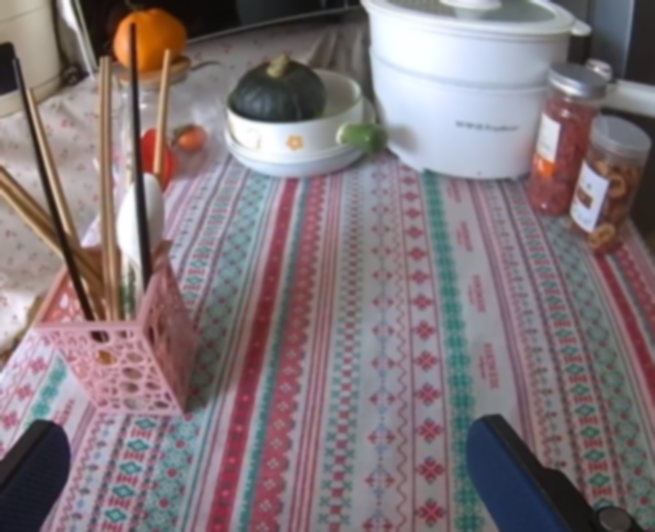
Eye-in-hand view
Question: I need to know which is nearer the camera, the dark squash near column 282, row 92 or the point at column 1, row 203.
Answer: The dark squash near column 282, row 92 is in front.

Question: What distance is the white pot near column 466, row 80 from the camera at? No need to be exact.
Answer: 0.40 m from the camera.

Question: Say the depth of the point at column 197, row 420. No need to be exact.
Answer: Around 0.30 m.

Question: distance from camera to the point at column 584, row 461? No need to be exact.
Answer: The camera is 0.25 m from the point at column 584, row 461.

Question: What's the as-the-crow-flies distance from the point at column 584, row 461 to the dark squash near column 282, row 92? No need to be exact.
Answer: About 0.44 m.

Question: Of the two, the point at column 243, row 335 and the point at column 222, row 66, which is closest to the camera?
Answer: I'd say the point at column 243, row 335.

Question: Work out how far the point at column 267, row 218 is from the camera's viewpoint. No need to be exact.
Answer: It's about 0.46 m away.

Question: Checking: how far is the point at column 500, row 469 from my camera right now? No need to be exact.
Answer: Looks like 0.08 m.

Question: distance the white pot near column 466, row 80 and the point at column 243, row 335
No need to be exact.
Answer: Best guess: 0.31 m.

